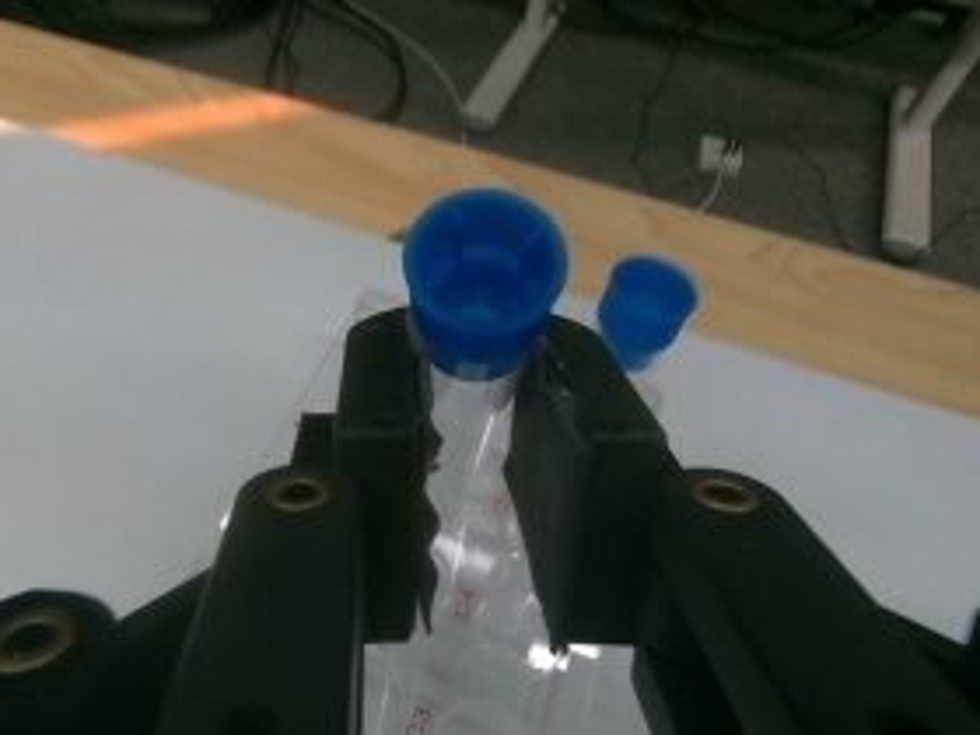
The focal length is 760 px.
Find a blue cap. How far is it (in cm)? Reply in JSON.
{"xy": [481, 250], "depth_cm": 6.9}
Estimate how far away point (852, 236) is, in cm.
127.1
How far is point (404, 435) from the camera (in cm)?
6.9
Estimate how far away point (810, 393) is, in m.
0.272
